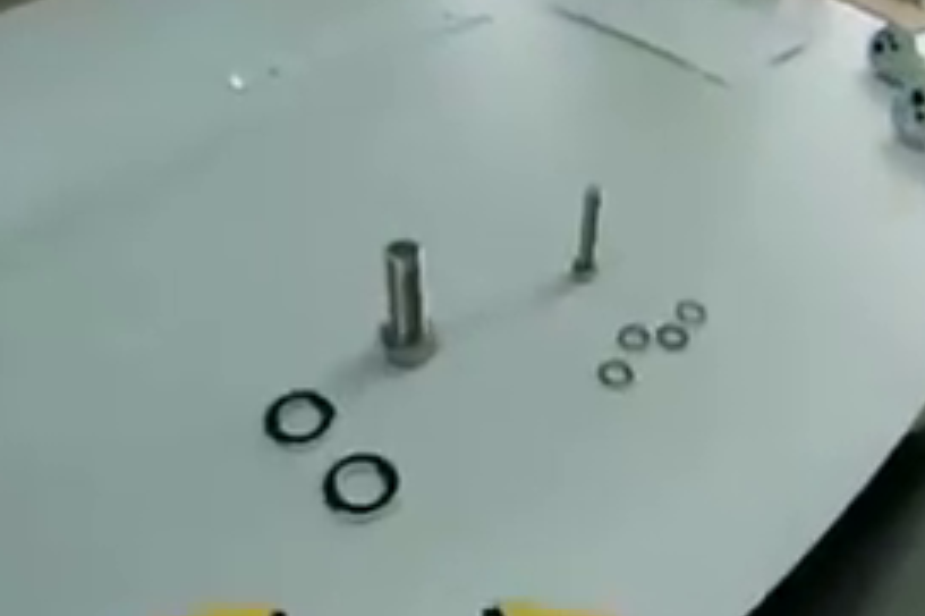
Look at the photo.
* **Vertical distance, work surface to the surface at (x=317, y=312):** 0mm
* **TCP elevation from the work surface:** 163mm
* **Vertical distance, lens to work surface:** 283mm
